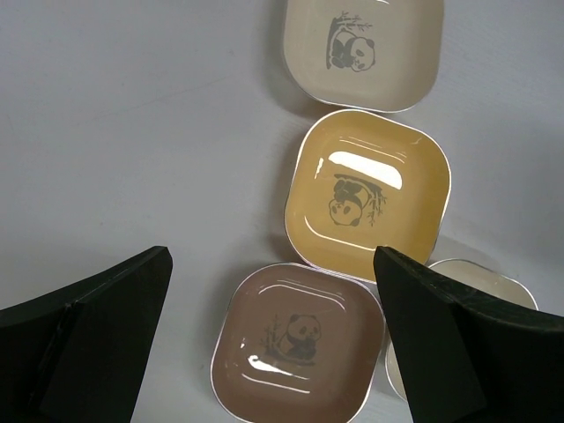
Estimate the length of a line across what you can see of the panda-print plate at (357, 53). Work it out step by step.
Actual size ≈ 14.2 cm
Opposite edges: (285, 56), (439, 56)
Apparent size = 439 - 285 = 154 px
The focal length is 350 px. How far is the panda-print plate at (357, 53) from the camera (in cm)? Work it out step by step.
Distance = focal length · actual size / apparent size = 350 · 14.2 / 154 = 32.3 cm
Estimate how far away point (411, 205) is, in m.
0.336
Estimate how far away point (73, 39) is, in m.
0.297
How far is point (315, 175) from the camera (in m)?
0.324
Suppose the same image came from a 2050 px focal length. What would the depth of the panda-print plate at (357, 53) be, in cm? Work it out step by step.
Distance = focal length · actual size / apparent size = 2050 · 14.2 / 154 = 189.0 cm
